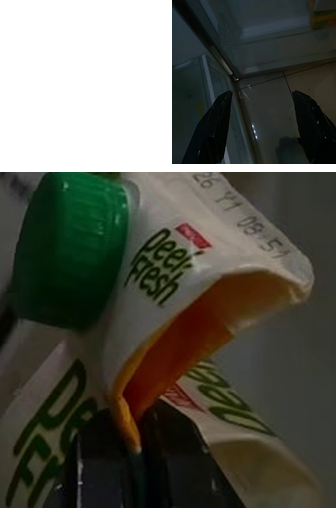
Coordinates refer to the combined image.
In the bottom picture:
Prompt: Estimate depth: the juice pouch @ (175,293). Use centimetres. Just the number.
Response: 8.8

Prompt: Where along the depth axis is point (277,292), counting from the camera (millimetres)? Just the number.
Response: 92

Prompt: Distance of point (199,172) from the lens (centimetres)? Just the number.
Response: 11.3

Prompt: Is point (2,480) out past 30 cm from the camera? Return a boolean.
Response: False

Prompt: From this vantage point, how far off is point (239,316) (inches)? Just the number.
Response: 3.7

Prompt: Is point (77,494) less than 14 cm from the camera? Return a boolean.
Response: True

